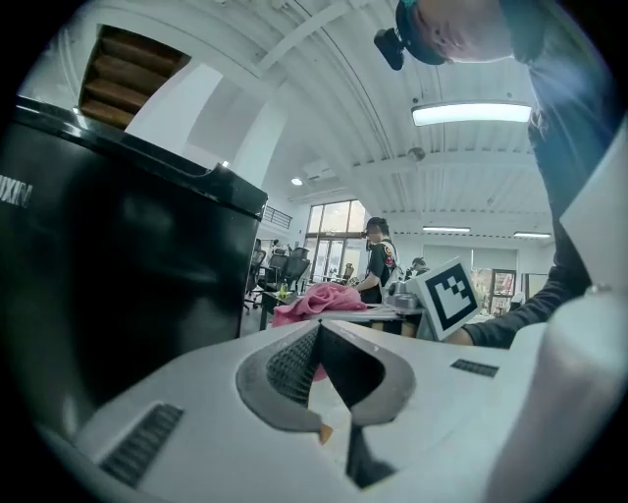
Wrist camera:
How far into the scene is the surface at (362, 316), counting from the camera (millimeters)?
139 millimetres

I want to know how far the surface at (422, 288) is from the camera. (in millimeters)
120 millimetres

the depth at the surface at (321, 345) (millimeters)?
98 millimetres

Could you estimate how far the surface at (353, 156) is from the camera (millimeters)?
2105 millimetres

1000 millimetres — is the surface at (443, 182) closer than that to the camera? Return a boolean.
false

